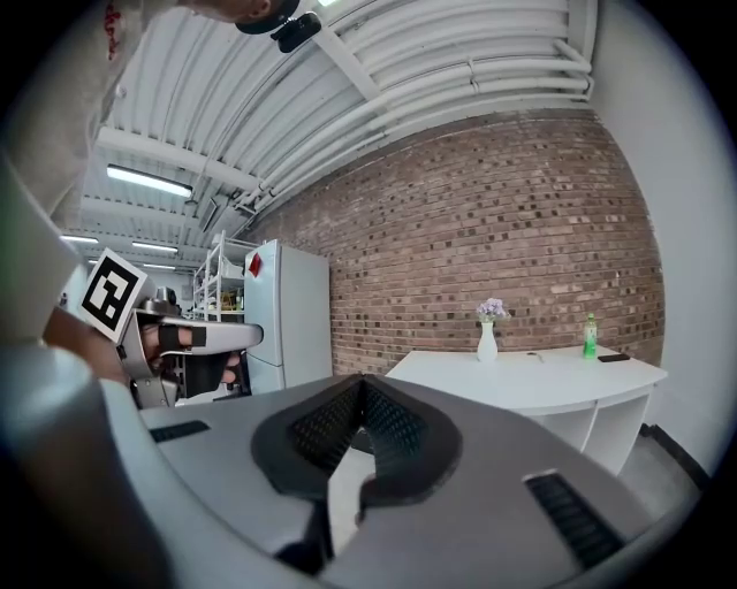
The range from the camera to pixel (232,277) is 6.0 ft.
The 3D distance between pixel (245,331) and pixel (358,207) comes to 5.0 ft.
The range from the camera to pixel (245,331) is 0.5 ft.
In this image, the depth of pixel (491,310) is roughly 2.4 ft.
